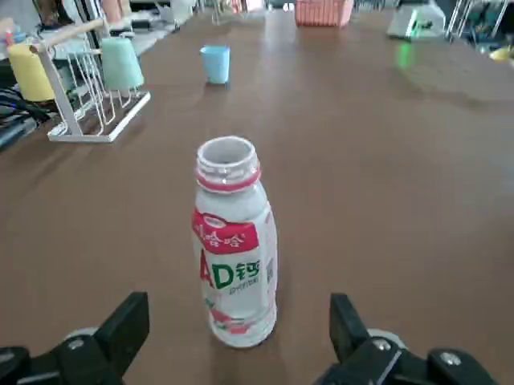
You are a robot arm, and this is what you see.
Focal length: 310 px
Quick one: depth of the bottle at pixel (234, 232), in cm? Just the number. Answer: 19.9
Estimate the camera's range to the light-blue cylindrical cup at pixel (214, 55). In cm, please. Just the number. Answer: 78.7
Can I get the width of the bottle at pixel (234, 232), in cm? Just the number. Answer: 5.9
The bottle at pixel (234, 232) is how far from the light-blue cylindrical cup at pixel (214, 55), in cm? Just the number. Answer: 70.8
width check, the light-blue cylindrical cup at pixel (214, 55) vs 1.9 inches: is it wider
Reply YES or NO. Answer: YES
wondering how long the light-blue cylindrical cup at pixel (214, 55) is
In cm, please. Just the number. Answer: 10.0
